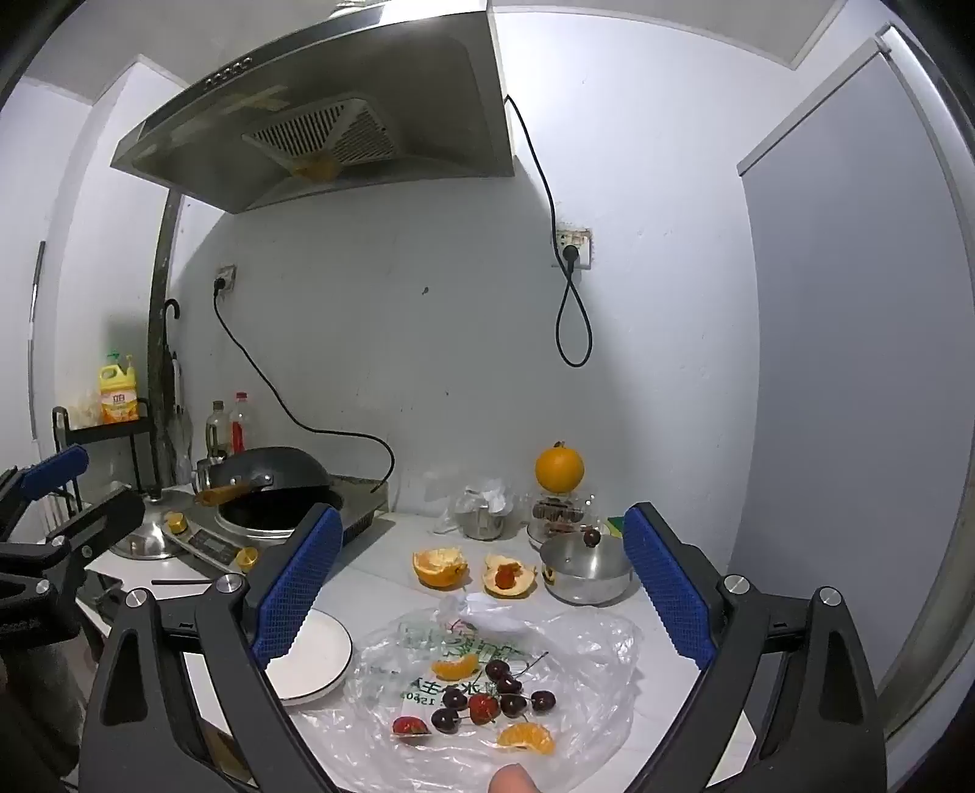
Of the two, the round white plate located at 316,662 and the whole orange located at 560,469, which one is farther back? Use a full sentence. Between the whole orange located at 560,469 and the round white plate located at 316,662, the one that lies farther from the camera is the whole orange.
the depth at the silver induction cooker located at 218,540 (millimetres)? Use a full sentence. In camera coordinates, the silver induction cooker located at 218,540 has a depth of 481 millimetres.
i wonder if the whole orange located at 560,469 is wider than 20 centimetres no
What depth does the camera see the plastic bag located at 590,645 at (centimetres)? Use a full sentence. The plastic bag located at 590,645 appears at a camera distance of 33.7 centimetres.
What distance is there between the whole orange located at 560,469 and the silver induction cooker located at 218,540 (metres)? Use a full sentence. The distance from the whole orange located at 560,469 to the silver induction cooker located at 218,540 is 0.626 metres.
